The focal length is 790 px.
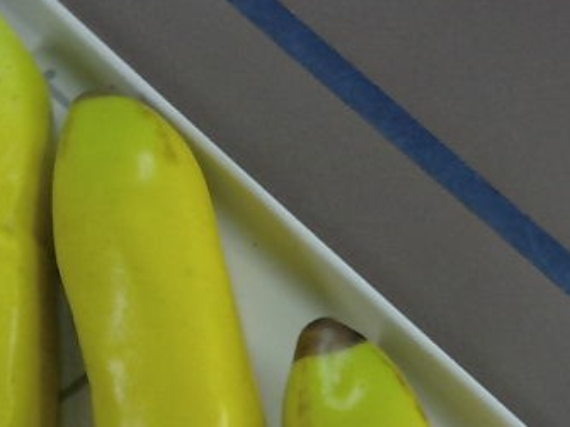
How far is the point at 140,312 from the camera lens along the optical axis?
0.559ft

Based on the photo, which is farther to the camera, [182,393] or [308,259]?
[308,259]

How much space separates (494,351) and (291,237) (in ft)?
0.202

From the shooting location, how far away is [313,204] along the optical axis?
0.694 ft

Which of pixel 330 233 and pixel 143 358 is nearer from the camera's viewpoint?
pixel 143 358

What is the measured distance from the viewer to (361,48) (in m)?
0.223

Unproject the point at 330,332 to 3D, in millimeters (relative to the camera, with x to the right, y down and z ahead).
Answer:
(11, 28, 184)

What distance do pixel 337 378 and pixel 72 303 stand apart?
0.194ft

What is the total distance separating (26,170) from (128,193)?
0.022 meters

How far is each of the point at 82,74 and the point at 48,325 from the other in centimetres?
6.9

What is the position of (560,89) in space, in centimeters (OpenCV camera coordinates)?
(7.9, -3.6, 22.4)

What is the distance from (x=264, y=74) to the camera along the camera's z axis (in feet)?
0.721

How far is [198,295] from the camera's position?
0.570 feet

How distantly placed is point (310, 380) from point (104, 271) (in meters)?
0.050

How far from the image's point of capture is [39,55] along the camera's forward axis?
0.215m

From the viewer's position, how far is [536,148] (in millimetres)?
219

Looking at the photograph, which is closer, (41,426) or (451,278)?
(41,426)

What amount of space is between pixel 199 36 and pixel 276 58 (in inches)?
0.83

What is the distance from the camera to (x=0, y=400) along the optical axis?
0.539 feet

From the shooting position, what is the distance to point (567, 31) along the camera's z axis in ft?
0.750

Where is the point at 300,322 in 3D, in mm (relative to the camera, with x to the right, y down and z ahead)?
(4, 28, 202)
